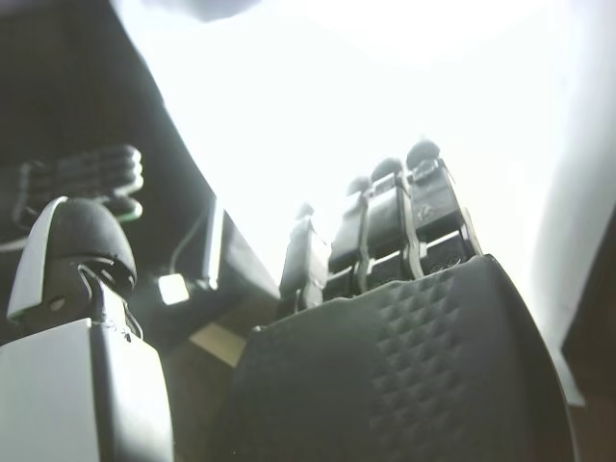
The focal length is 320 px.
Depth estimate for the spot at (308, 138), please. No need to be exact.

45 cm.

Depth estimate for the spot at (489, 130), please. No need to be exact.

33 cm.

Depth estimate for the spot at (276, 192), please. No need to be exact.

56 cm.

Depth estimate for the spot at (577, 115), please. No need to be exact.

28 cm.

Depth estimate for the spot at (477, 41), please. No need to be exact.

29 cm.

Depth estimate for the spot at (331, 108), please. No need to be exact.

41 cm.

